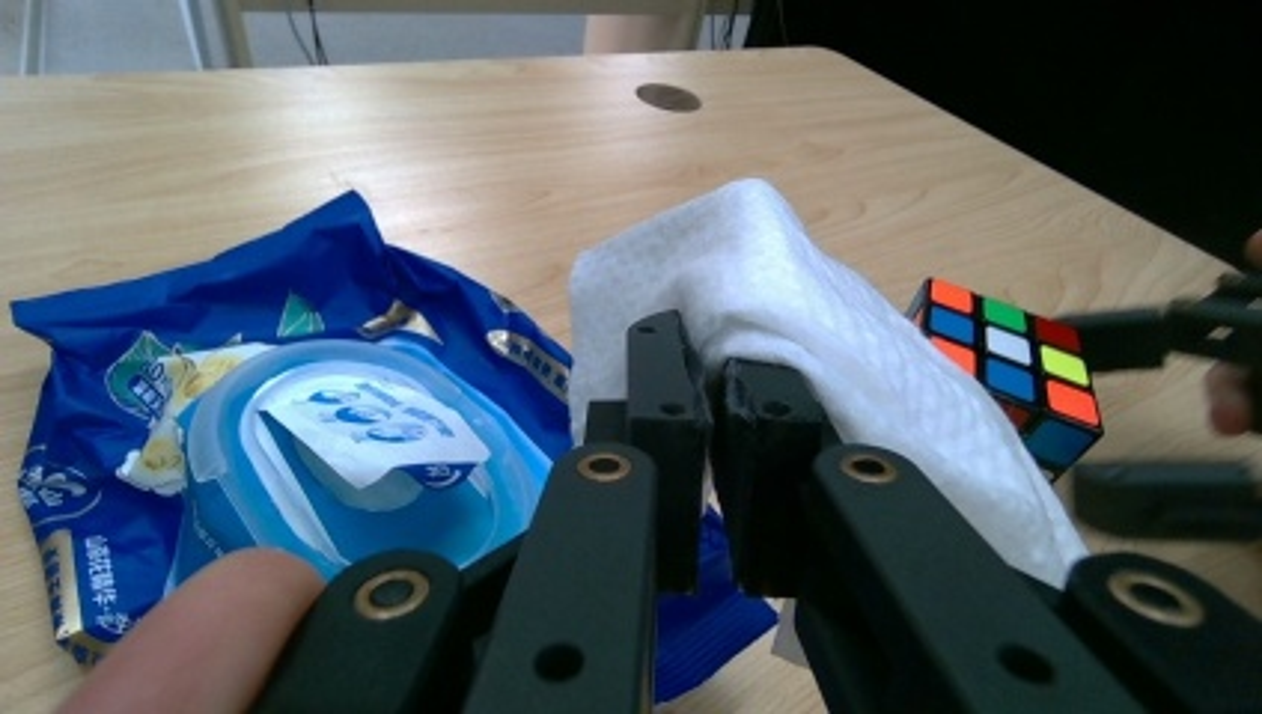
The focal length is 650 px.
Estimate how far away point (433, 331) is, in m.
0.229
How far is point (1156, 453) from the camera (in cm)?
27.5
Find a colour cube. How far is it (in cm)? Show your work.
Pixel: (1019, 349)
Edge pixels: (961, 287), (1093, 439)
Apparent size = √((1093 - 961)² + (439 - 287)²) = 201 px
Real size ≈ 6.6 cm
Depth = focal length × real size / apparent size = 650 × 6.6 / 201 = 21.3 cm
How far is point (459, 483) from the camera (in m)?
0.172
